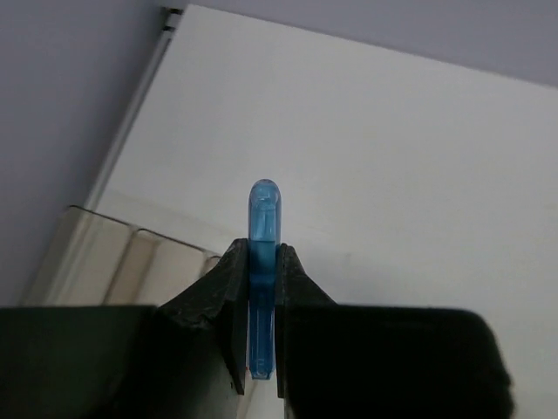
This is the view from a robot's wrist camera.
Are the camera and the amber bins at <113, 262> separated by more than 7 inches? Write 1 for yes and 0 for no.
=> 1
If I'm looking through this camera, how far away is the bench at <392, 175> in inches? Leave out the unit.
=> 15.3
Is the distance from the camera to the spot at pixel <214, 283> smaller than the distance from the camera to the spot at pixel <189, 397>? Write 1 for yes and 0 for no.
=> 0
